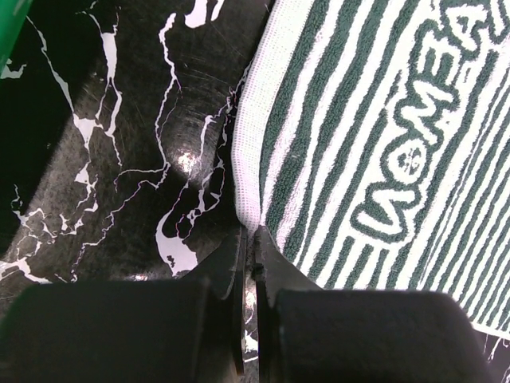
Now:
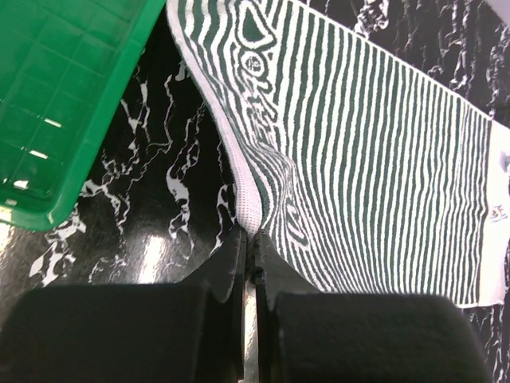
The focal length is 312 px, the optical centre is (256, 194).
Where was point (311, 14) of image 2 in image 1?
out of view
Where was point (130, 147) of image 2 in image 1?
[79, 178]
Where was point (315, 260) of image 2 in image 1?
hidden
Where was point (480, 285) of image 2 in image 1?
out of view
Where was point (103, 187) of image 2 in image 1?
[21, 263]
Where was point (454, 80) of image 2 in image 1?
out of view
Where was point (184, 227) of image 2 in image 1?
hidden
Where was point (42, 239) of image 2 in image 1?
out of view
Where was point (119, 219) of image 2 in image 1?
hidden
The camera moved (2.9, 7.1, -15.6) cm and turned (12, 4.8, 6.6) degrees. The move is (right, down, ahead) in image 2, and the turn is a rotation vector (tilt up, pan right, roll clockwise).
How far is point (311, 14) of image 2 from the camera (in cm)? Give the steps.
Same point in image 1: out of view, so can't triangulate
Depth by eye: about 37.4 cm
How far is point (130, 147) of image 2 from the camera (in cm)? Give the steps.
Same point in image 1: (79, 178)
Lens distortion: small
Corrected for the turn = (79, 178) rotated by (-12, -4.8, -6.6) degrees = (42, 268)
Parallax in y = 268 - 147 = 121 px
Pixels from centre = 268 - 194 = 74 px
Depth = (focal length * move down - pixels from centre * move ahead) / parallax = (312 * 7.1 - 74 * (-15.6)) / 121 = (2215.2 - (-1154.4)) / 121 = 3369.6 / 121 = 27.8 cm
